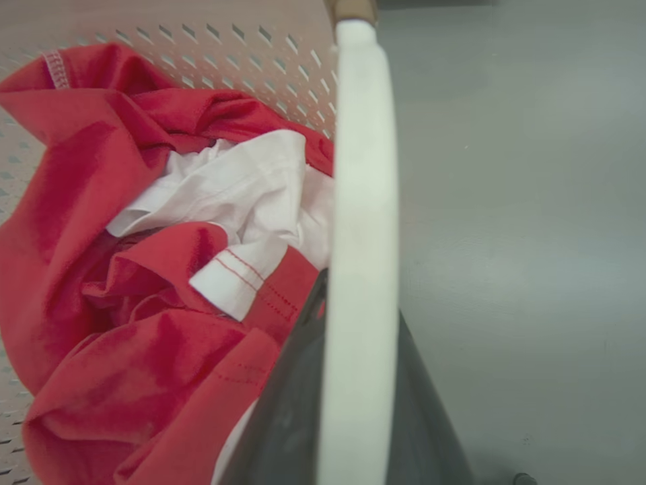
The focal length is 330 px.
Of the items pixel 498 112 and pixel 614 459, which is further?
pixel 498 112

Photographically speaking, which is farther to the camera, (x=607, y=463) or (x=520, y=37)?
(x=520, y=37)

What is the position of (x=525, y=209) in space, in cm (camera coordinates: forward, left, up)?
(32.3, -21.0, 3.5)

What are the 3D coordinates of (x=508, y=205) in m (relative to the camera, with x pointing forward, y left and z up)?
(0.330, -0.194, 0.040)

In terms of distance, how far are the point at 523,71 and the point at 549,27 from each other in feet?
0.186

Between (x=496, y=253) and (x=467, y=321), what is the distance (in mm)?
76

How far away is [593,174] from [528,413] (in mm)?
248

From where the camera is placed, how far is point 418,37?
384 millimetres

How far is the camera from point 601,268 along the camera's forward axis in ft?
0.940

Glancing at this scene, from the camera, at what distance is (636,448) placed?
9.66 inches

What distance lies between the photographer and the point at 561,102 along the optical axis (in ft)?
1.080

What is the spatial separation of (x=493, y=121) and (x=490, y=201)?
0.089 meters

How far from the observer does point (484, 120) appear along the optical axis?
1.159ft

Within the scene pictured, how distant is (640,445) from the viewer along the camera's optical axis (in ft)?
0.803

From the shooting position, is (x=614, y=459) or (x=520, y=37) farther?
(x=520, y=37)

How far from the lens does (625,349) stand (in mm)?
265

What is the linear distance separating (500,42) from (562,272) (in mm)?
263

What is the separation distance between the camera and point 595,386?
268 millimetres

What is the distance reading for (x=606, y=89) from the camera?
1.034 feet

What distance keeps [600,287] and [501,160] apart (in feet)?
0.528

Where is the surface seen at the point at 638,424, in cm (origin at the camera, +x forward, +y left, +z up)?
(24.9, -28.6, -16.5)
